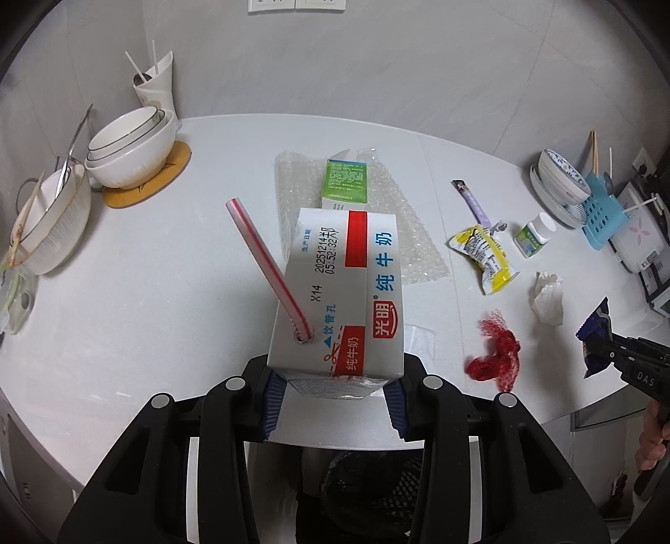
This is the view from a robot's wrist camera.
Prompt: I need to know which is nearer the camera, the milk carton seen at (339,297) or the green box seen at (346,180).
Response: the milk carton

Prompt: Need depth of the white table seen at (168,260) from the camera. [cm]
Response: about 26.5 cm

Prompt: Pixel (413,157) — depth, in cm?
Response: about 41.2 cm

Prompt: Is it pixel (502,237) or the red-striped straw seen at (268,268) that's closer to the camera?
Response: the red-striped straw seen at (268,268)

